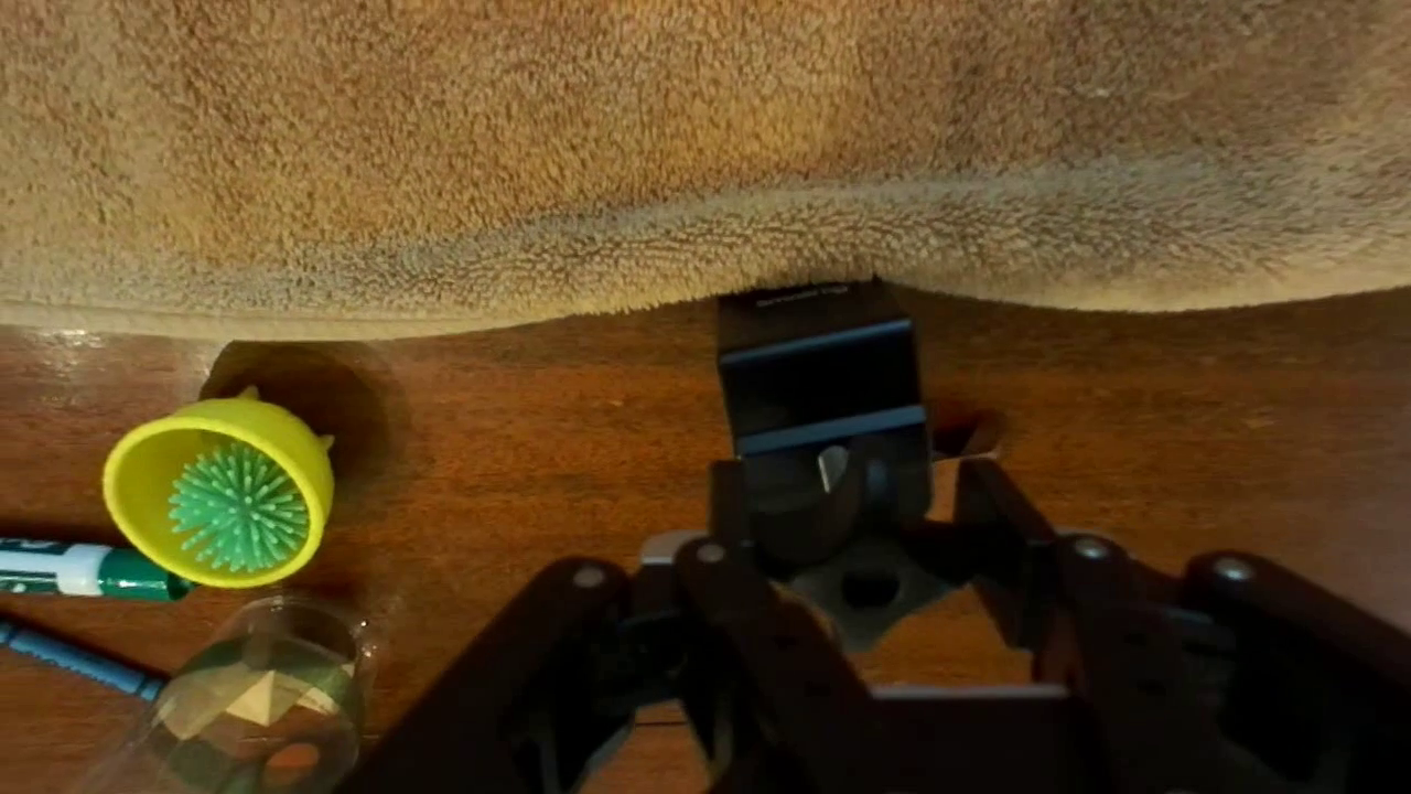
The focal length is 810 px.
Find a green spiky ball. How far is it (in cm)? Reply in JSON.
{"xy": [237, 500], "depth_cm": 23.6}
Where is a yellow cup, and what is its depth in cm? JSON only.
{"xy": [149, 459], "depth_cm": 22.9}
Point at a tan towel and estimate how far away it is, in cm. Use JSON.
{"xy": [311, 167], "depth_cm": 21.5}
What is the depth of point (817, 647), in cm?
9.5
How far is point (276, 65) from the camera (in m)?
0.20
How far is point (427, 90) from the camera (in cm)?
20.8
